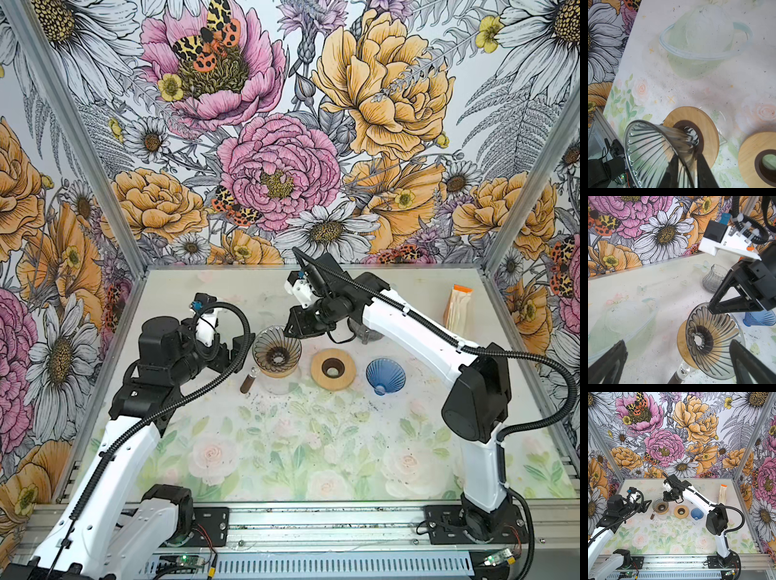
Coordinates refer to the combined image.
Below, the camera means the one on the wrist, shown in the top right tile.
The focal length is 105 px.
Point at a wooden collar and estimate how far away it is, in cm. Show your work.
Pixel: (686, 114)
Endpoints: (674, 109), (719, 150)
Apparent size = √((719 - 674)² + (150 - 109)²) = 61 px
True size ≈ 8.8 cm
Distance from the camera = focal length · true size / apparent size = 105 · 8.8 / 61 = 15.1 cm
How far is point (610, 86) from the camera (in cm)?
53.9
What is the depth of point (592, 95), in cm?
49.9
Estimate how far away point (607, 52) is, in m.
0.46
